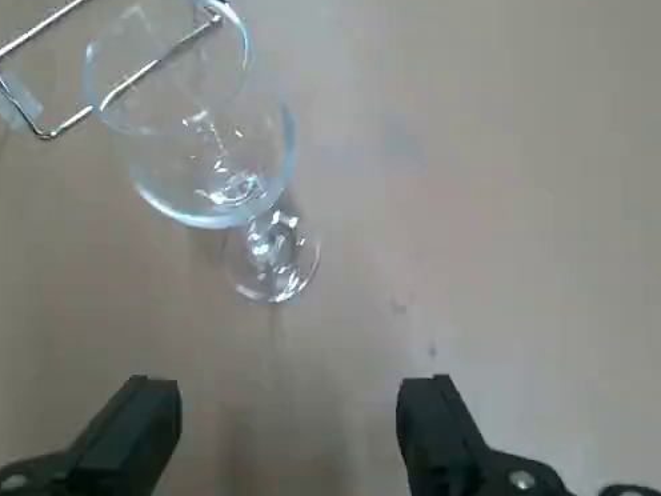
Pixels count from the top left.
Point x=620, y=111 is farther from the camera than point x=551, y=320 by 5.0 centimetres.
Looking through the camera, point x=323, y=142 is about 39.4 centimetres away.
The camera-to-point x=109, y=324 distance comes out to 35.5 centimetres.
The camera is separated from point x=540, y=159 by 37.4 centimetres.
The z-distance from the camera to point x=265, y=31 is 43.9 centimetres.
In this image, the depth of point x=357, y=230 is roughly 36.6 centimetres.
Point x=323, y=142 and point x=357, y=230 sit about 7.8 centimetres from each other.
